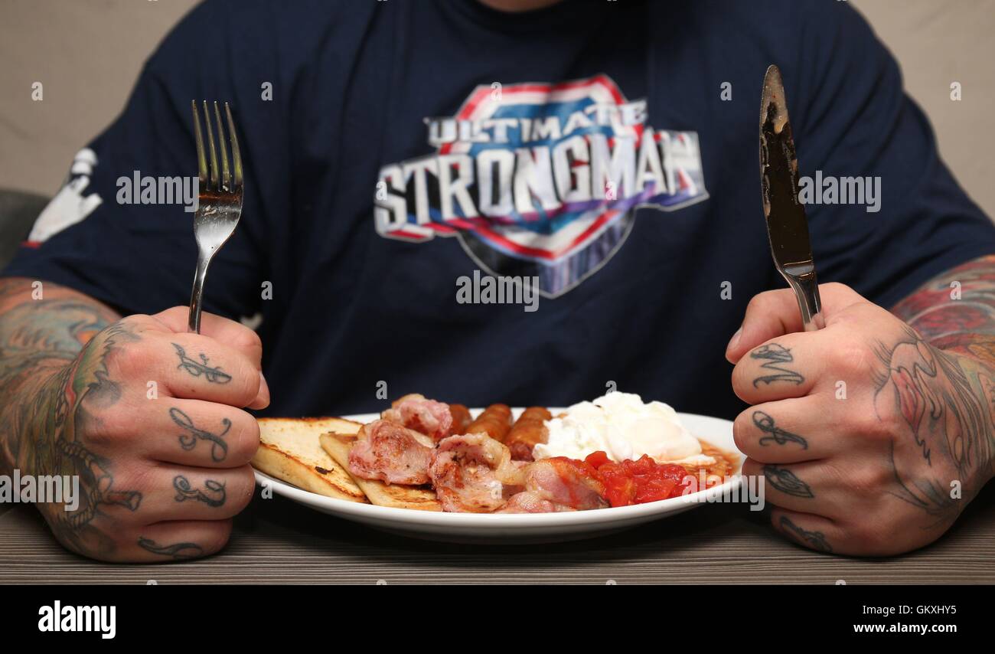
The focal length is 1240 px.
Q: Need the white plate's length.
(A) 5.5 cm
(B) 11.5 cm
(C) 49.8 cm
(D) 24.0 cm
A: D
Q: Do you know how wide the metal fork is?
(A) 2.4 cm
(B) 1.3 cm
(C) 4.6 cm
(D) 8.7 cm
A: A
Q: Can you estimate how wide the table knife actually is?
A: 2.0 cm
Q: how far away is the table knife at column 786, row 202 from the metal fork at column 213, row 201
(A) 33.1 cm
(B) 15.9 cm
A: A
